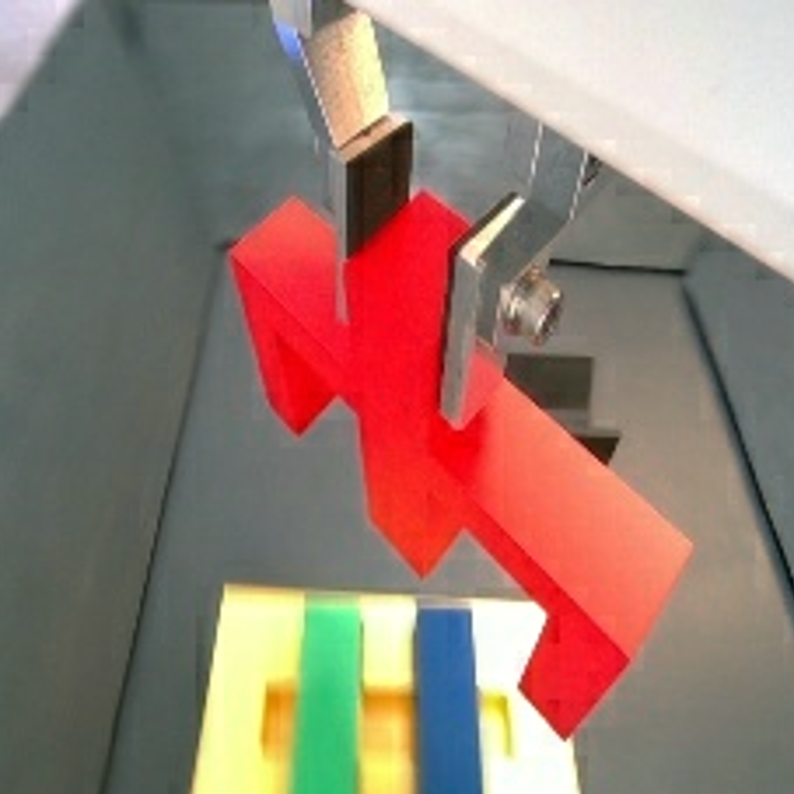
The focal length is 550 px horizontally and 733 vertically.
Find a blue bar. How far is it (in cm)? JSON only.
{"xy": [449, 753], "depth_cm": 31.1}
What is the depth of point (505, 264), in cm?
11.2
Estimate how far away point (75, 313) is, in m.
0.451
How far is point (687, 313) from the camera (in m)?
0.614
